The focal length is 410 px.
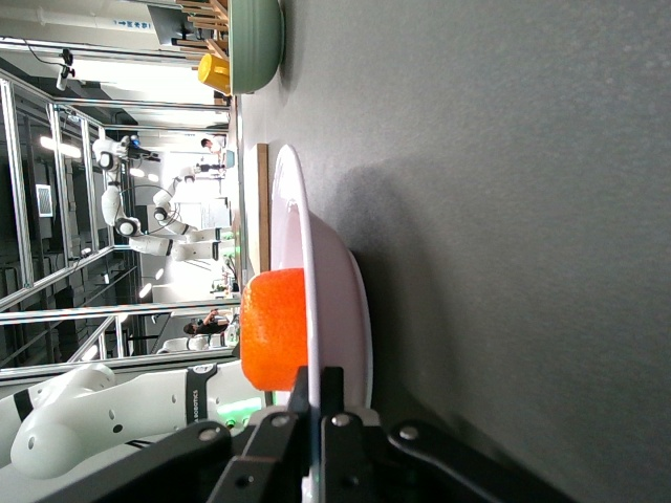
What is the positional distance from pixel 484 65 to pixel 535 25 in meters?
0.019

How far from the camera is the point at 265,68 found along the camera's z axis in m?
0.440

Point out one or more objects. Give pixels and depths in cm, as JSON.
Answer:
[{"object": "orange", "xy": [276, 327], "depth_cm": 18.6}]

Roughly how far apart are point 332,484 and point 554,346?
0.057 metres

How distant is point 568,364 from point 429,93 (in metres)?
0.097

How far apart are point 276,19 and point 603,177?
42.8 cm

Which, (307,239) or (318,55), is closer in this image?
(307,239)

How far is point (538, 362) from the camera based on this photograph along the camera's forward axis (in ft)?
0.309

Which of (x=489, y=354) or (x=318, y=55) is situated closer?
(x=489, y=354)

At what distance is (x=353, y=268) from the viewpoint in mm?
182

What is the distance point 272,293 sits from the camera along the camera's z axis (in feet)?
0.639

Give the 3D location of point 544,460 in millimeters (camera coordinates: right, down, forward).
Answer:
(48, 48, 93)

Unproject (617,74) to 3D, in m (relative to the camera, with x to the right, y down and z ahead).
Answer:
(0.051, -0.032, 0.073)

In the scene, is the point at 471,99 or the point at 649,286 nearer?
the point at 649,286

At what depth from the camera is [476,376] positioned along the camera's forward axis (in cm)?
11.8

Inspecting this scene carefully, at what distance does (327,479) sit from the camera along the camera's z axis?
0.288ft

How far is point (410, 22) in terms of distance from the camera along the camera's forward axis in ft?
0.496

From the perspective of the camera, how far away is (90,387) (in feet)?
2.409
